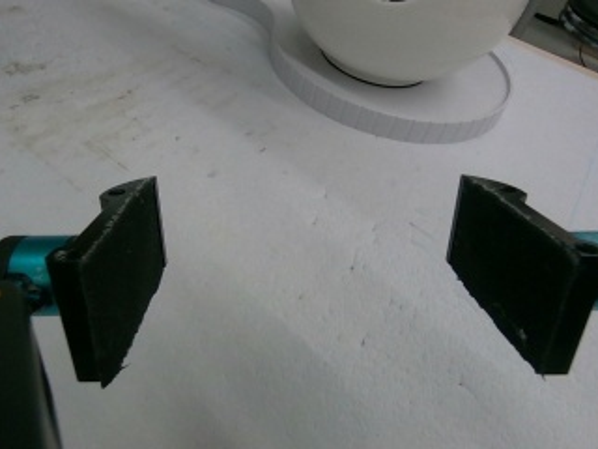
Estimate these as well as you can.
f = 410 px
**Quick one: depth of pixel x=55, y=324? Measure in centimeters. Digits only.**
12.5

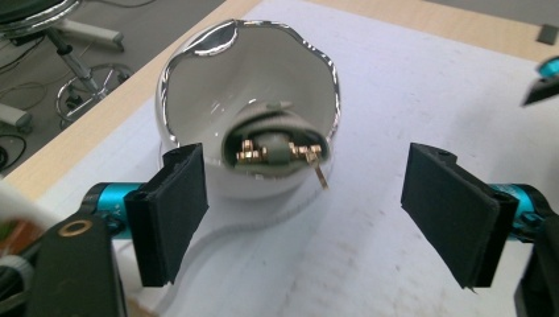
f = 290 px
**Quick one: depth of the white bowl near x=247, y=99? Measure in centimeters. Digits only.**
25.3

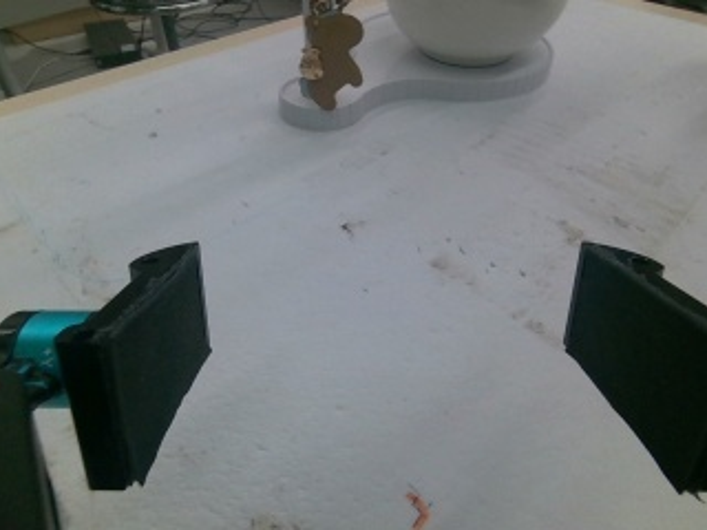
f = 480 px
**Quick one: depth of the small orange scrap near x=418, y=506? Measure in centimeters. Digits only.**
14.9

